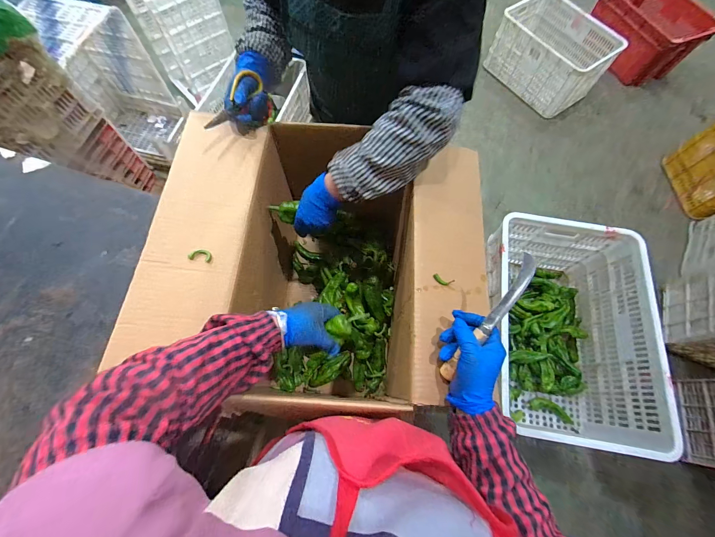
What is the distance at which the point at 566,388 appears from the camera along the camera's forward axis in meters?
1.014

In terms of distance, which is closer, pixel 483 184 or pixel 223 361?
pixel 223 361

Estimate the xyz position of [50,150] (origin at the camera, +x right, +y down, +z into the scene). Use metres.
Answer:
(-1.131, -0.434, 1.140)

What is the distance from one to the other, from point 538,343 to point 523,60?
1489 mm

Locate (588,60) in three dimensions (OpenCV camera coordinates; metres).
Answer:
(1.151, -1.035, 1.540)

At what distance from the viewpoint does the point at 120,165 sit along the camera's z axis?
143.0 cm

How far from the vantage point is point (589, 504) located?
1.213m

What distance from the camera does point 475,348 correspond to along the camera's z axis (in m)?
0.412

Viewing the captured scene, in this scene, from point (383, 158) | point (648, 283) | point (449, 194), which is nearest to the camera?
point (383, 158)

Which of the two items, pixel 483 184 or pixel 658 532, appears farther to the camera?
pixel 483 184

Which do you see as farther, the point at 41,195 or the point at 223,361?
the point at 41,195

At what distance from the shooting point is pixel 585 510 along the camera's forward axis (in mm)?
1216

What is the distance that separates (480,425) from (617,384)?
829 millimetres

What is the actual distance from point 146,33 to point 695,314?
9.506 feet

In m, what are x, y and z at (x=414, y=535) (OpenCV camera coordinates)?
(0.043, 0.202, 0.234)

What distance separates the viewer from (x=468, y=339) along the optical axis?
421 mm

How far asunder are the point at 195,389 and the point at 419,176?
1.564ft

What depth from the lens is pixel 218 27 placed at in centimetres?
152.5

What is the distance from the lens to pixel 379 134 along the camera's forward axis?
49.9cm

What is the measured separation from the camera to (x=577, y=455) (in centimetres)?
121.9

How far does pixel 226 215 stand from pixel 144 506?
0.414m

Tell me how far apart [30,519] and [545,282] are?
124.3cm

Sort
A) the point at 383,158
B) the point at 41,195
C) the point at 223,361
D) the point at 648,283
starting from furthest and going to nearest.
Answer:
the point at 648,283 > the point at 41,195 > the point at 383,158 > the point at 223,361
